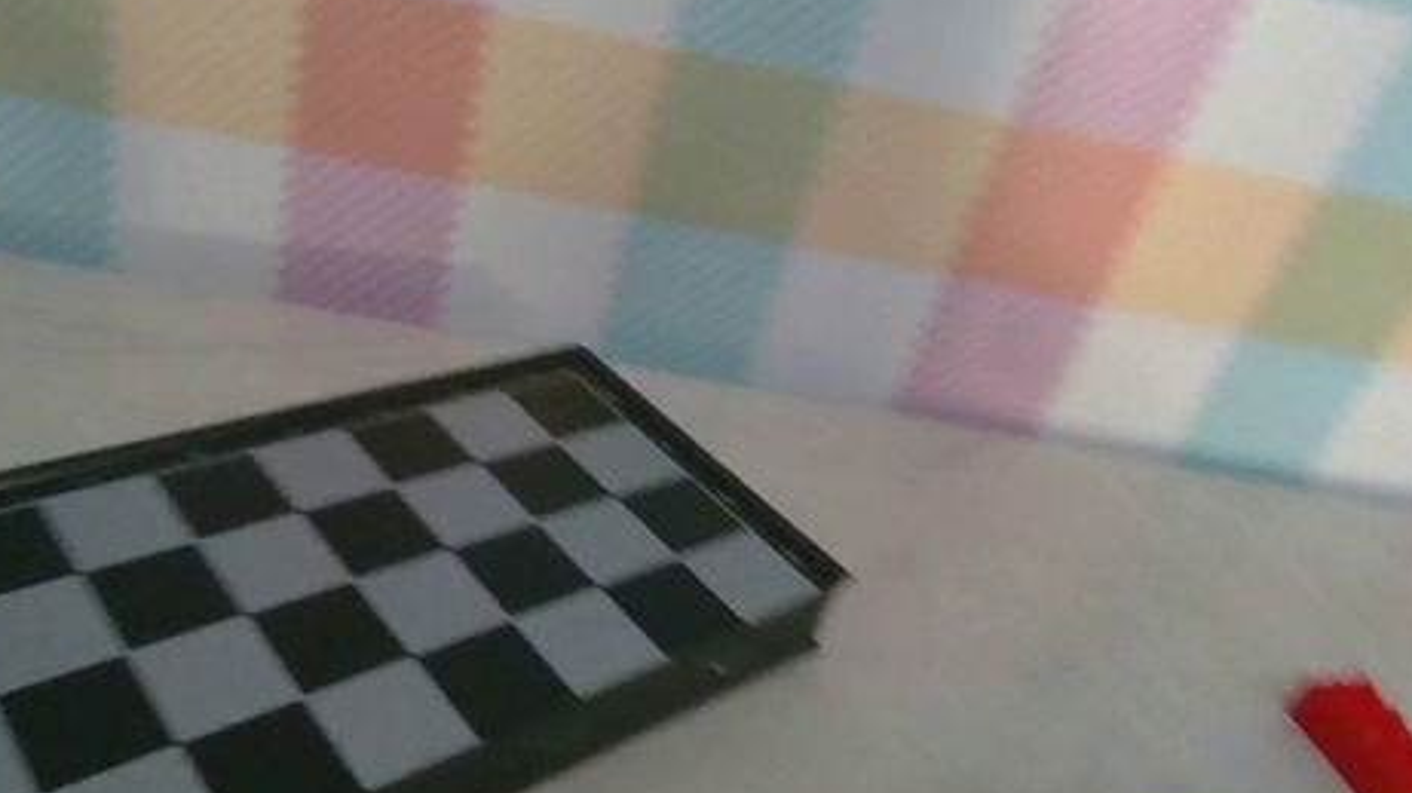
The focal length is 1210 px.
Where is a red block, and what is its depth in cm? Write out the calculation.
Position in the image: (1376, 748)
Edge pixels: (1343, 777), (1407, 720)
Apparent size = √((1407 - 1343)² + (777 - 720)²) = 86 px
True size ≈ 3.7 cm
Depth = focal length × true size / apparent size = 1210 × 3.7 / 86 = 52.1 cm
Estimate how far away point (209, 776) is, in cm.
34.2
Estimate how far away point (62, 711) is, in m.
0.349
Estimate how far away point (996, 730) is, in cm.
48.3
